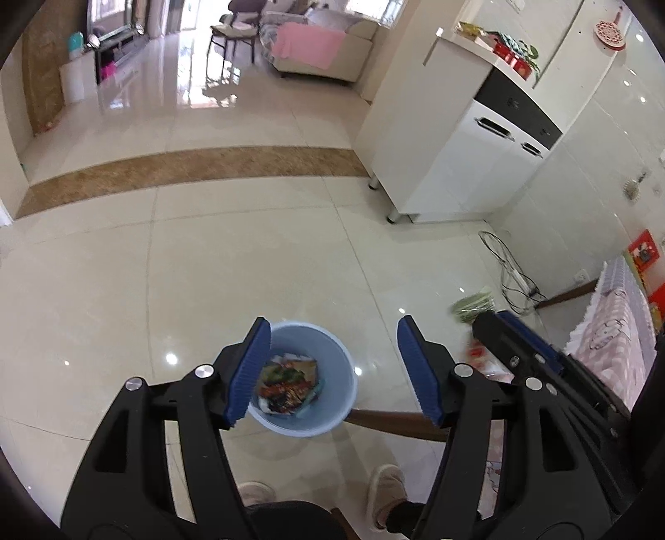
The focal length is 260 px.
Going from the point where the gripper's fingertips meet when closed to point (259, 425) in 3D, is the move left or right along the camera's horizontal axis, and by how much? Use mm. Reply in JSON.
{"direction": "left", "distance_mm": 207}

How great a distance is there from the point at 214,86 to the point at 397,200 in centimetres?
173.8

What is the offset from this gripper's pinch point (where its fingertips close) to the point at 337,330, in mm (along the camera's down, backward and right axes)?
(208, -686, 10)

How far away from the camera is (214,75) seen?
5.549 feet

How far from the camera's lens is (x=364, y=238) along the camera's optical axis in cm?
108.0

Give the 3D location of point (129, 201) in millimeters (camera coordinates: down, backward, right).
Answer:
(-231, -811, -868)

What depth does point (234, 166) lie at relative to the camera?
1095mm

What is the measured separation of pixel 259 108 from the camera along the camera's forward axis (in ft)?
4.882

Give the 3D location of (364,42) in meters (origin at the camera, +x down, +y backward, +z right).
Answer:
(-1.948, -1.732, 0.278)

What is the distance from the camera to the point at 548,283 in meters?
1.167

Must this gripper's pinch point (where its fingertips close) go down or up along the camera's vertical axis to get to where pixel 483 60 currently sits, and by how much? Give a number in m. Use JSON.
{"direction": "up", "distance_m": 0.668}

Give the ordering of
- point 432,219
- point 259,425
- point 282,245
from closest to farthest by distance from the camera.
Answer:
point 259,425 < point 282,245 < point 432,219

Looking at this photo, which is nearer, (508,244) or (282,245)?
(282,245)

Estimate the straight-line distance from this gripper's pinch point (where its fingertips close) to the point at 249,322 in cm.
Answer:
68.5

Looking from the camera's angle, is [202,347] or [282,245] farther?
[282,245]

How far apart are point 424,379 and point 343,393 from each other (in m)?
0.499

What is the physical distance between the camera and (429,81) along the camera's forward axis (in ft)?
2.555

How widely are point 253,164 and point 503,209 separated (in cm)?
154.0

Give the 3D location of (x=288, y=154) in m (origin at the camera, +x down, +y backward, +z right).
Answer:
(-0.532, -1.260, -0.241)

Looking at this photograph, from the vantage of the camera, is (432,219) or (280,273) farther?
(432,219)

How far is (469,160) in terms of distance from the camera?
0.905m

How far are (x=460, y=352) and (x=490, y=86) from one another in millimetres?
1009

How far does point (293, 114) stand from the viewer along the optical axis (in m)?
1.544

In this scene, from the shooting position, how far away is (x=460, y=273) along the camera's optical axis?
1.159m

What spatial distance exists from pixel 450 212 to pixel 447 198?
16.5cm

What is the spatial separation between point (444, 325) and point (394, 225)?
20.27 inches

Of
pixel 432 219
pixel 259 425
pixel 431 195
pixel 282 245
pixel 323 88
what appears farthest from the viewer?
pixel 323 88
